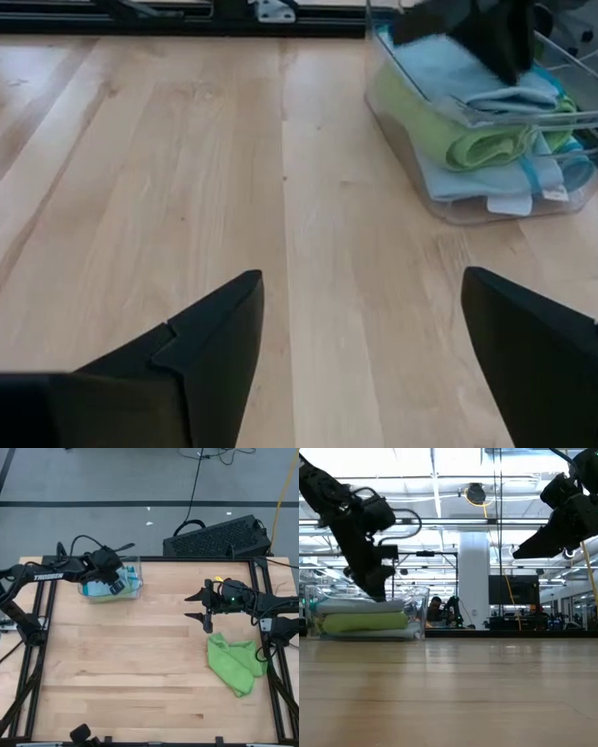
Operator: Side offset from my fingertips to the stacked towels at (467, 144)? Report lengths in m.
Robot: 0.10 m to the right
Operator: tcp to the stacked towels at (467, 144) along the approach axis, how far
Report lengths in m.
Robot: about 0.24 m
